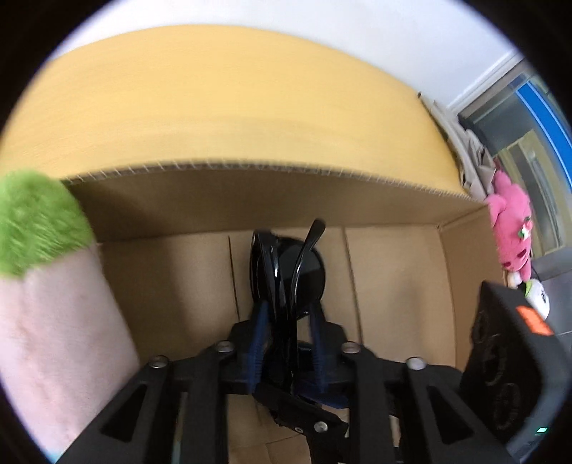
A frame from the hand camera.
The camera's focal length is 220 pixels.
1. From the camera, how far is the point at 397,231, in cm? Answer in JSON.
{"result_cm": 21.0}
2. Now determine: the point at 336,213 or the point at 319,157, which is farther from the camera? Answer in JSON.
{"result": "point at 319,157"}
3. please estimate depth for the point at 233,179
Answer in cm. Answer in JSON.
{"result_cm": 9.3}
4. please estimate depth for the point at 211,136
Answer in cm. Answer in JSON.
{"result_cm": 17.5}
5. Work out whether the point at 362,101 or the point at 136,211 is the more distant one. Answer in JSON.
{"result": "point at 362,101"}
